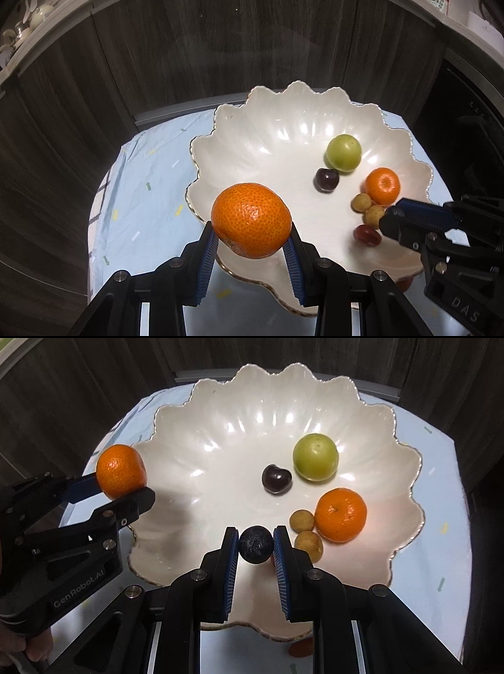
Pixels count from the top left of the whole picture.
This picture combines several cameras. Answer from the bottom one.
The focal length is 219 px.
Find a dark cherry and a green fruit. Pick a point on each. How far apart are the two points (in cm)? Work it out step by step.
Dark cherry: at (277, 478), depth ≈ 21.2 cm
Green fruit: at (316, 457), depth ≈ 20.1 cm
Difference across the image ≈ 4.2 cm
Depth difference = 21.2 − 20.1 = 1.1 cm
Straight-line distance = √(difference across the image² + depth difference²) = √(4.2² + 1.1²) = 4.3 cm
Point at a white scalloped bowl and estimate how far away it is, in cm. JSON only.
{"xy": [216, 430], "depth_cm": 27.1}
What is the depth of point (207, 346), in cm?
44.3
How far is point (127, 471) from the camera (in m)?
0.131
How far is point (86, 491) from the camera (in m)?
0.136
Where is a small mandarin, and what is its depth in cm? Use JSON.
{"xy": [341, 514], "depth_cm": 16.7}
